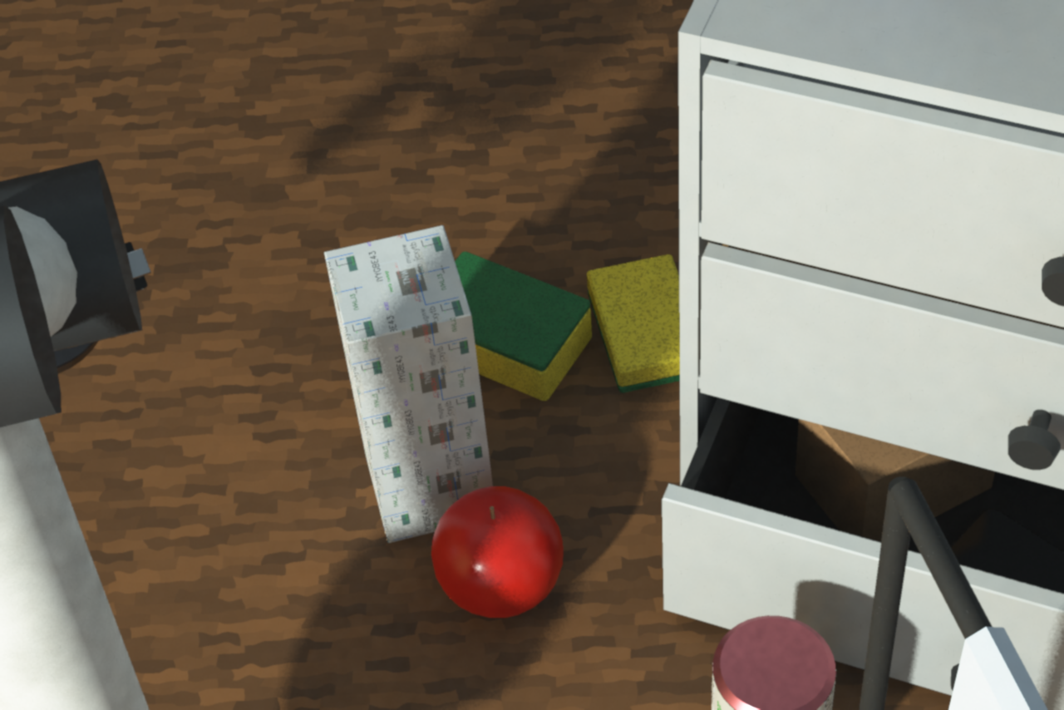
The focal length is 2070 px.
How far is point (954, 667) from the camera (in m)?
1.15
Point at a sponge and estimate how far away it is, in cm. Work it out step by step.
Position in the image: (523, 326)
Edges: (491, 378), (531, 278)
Apparent span = sqrt((531 - 491)^2 + (378 - 278)^2) = 108 px
Physical span ≈ 7.4 cm
Distance = focal length * physical span / apparent span = 2070 * 7.4 / 108 = 141.8 cm
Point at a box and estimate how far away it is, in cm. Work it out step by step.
Position in the image: (411, 375)
Edges: (354, 396), (478, 371)
Apparent span = sqrt((478 - 354)^2 + (396 - 371)^2) = 126 px
Physical span ≈ 7.4 cm
Distance = focal length * physical span / apparent span = 2070 * 7.4 / 126 = 121.6 cm
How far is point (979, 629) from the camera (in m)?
0.73
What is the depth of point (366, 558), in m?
1.31
